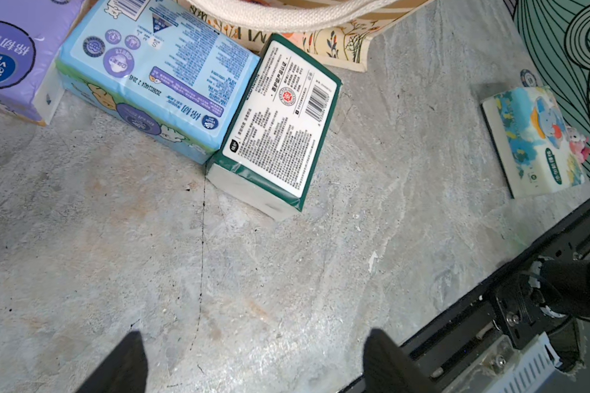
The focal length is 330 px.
[request] For the gripper to line up with the light blue pack, what vertical move in the gripper's frame is needed, in centimetres?
[reply] 2.8 up
[request] In this picture, the light blue pack is left of the gripper or right?
[reply] left
[request] How much more forward travel do the fingers need to be level with the light blue pack, in centimetres?
[reply] 20.4
